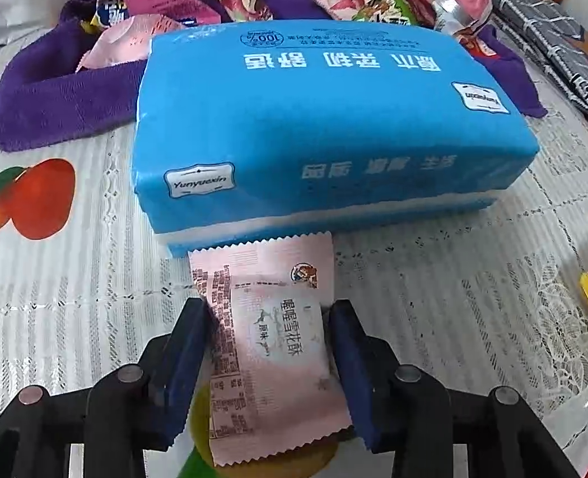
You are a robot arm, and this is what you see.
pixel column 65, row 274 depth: 4.9 inches.
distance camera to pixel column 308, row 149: 3.7 inches.
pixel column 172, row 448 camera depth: 3.8 inches.
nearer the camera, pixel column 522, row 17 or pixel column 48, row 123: Pixel column 48, row 123.
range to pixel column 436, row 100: 4.3 inches.
